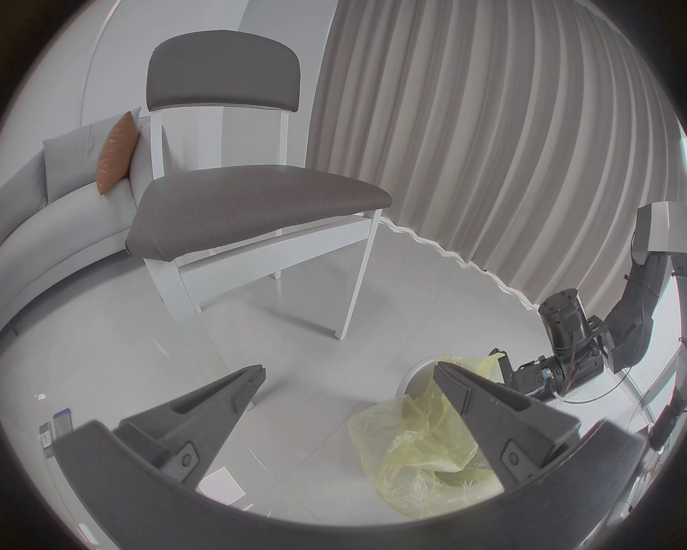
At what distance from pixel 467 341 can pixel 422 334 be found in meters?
0.22

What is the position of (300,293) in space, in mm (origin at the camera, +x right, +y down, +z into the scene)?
(-173, 71, 715)

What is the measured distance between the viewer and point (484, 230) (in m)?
1.08

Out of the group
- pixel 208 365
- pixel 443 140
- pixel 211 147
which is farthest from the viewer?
pixel 443 140

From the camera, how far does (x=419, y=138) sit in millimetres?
1122

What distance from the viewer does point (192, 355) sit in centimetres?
41.6

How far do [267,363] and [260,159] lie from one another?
5.925 feet

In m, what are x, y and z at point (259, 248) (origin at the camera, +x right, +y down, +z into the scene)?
(-0.094, -0.029, 0.193)

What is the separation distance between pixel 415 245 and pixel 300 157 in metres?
1.57

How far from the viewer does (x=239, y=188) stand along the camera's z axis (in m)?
0.19

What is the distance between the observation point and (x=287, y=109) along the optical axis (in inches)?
15.90

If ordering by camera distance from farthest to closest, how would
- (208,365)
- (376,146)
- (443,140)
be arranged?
(376,146), (443,140), (208,365)

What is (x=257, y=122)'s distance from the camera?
4.160ft

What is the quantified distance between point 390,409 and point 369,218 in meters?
0.32

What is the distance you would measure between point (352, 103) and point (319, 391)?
81.86 inches

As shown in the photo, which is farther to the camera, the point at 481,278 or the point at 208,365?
the point at 481,278

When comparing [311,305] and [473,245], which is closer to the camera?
[311,305]

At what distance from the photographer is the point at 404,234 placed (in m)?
1.48

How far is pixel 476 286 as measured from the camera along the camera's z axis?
1.03 metres

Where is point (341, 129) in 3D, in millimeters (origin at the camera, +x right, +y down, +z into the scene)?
(-27, -1384, 1492)

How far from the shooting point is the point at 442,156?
3.555ft

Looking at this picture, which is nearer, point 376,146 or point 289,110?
point 289,110

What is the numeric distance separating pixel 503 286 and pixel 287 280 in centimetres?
143.6
